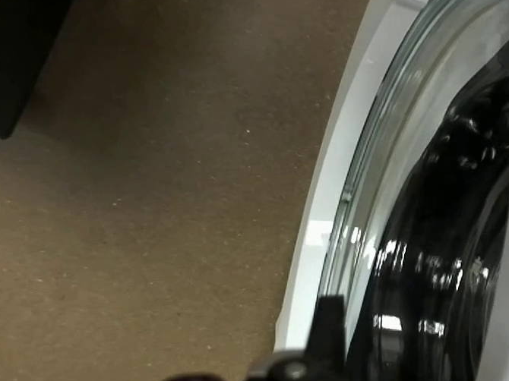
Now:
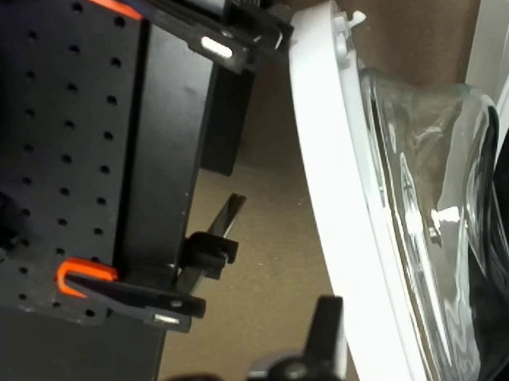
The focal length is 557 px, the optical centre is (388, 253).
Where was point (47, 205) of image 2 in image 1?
out of view
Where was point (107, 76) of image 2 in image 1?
out of view
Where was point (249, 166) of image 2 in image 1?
[46, 136]
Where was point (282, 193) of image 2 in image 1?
[91, 185]
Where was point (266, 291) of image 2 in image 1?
[41, 320]
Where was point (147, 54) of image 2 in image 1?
out of view
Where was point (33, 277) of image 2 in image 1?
out of view
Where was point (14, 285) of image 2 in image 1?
out of view
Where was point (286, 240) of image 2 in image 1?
[87, 251]
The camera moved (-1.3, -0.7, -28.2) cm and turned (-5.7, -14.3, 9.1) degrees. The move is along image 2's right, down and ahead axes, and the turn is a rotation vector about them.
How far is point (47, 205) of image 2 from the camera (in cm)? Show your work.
Match in image 1: out of view, so can't triangulate
Depth by eye: about 39.9 cm
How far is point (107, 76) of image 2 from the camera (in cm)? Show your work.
Match in image 1: out of view, so can't triangulate
Depth by eye: about 36.1 cm
